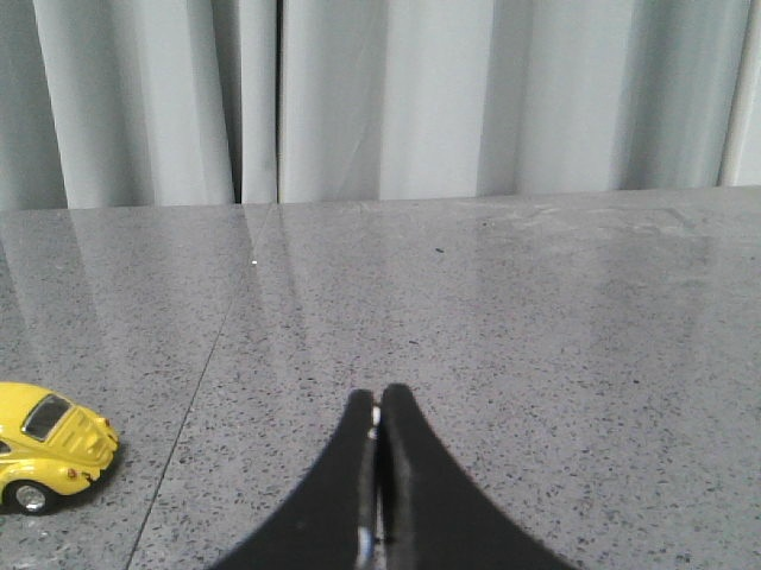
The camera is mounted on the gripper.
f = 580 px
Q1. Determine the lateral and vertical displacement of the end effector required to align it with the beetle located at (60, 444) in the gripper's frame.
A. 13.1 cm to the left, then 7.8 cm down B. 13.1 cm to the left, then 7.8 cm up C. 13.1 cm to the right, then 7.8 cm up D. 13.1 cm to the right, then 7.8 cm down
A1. A. 13.1 cm to the left, then 7.8 cm down

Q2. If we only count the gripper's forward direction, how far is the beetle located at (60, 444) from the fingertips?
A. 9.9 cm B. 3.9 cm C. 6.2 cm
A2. A. 9.9 cm

